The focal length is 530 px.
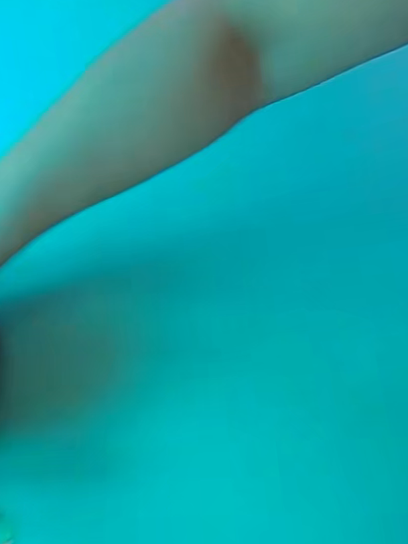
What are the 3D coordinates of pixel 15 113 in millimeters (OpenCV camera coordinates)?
(-270, -226, 706)

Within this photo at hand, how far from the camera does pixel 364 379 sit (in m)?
0.383

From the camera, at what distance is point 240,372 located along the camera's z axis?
1.273 feet

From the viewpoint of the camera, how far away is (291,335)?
391 mm

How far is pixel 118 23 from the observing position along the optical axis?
63.0 cm

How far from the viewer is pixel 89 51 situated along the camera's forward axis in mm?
663

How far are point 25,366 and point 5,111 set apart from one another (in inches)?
17.93

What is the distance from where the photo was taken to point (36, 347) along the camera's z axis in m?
0.382

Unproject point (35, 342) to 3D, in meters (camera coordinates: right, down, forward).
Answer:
(-0.123, 0.048, 0.382)

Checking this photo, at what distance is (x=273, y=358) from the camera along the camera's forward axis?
0.390 m

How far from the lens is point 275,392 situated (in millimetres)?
384

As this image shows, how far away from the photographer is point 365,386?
382 millimetres

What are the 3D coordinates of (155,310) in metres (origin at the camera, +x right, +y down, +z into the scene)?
(-0.037, 0.025, 0.391)
